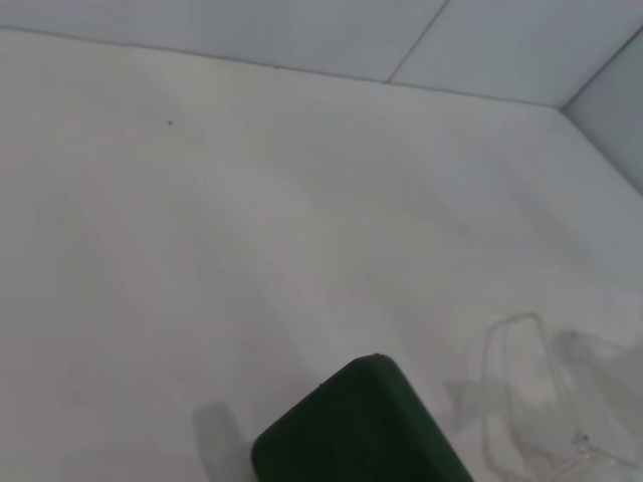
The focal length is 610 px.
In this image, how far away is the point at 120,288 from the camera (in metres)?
0.254

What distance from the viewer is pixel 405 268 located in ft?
1.227

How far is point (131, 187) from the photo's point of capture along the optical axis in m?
0.296

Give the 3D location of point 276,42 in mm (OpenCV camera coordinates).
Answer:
(-26, -138, 423)

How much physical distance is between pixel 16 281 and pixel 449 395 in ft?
0.694

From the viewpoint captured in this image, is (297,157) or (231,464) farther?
(297,157)

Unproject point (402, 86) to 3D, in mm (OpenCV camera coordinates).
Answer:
(79, -142, 554)

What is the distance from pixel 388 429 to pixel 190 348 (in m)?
0.096

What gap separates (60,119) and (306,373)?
0.171 metres

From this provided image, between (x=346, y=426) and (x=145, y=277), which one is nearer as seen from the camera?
(x=346, y=426)

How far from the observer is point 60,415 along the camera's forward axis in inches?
8.21

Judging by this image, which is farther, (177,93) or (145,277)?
(177,93)

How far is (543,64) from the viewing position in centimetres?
65.3

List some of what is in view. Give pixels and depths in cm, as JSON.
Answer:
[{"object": "lid", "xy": [354, 426], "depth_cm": 20.2}]

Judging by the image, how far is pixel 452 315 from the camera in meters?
0.367

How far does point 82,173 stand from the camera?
28.6 centimetres

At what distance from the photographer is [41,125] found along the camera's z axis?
292mm

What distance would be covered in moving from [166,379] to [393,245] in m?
0.188
